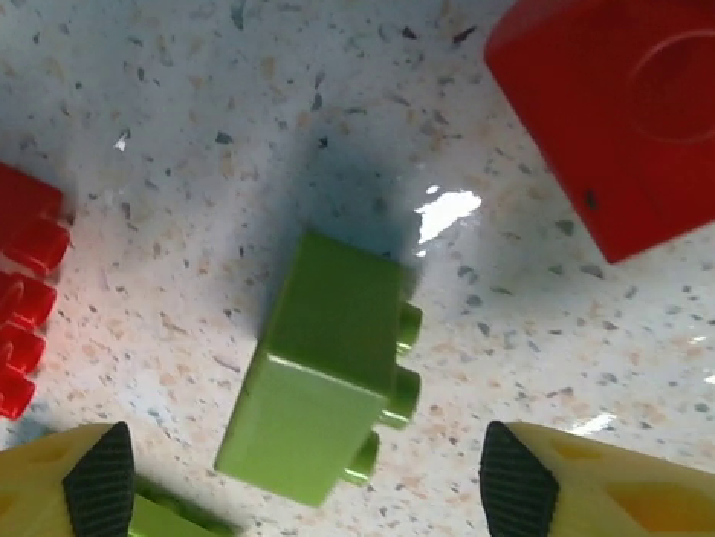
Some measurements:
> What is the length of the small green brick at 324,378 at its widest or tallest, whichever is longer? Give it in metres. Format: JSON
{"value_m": 0.042}
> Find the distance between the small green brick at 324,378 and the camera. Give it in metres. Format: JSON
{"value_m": 0.082}
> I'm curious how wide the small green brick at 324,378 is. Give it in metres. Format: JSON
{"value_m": 0.025}
